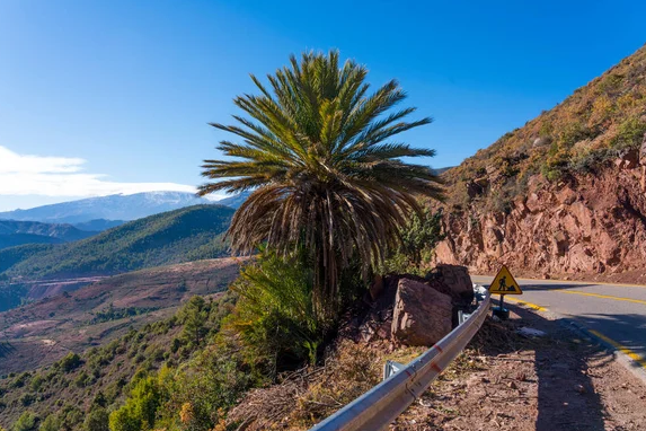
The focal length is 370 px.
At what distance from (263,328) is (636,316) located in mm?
7762

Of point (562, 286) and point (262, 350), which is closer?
point (262, 350)

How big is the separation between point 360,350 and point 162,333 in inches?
2230

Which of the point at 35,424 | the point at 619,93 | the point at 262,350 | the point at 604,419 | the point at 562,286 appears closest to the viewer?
the point at 604,419

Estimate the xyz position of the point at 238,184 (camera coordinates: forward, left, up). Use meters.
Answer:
(7.88, 1.79, 0.66)

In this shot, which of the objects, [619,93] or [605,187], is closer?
[605,187]

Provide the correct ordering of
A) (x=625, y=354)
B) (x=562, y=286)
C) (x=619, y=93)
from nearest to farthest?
(x=625, y=354) < (x=562, y=286) < (x=619, y=93)

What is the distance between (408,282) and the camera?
6342mm

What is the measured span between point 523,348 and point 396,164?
384 centimetres

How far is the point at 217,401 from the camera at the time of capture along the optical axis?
613 centimetres

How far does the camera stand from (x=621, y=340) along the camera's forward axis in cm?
622

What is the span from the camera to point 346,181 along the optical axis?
676cm

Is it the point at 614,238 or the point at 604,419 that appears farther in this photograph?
the point at 614,238

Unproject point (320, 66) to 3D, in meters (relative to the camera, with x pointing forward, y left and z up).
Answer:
(7.94, 0.05, 3.18)

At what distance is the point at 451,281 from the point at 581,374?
348cm

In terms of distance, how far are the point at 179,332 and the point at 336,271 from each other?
47.4 meters

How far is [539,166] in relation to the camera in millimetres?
20754

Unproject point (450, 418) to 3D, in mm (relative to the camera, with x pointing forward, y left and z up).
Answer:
(3533, -1194, -1897)

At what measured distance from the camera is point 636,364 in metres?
4.84

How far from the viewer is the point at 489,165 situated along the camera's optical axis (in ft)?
84.4

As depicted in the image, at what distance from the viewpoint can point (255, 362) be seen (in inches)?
278

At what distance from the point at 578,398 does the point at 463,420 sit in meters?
1.47

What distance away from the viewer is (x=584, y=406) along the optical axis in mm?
3763
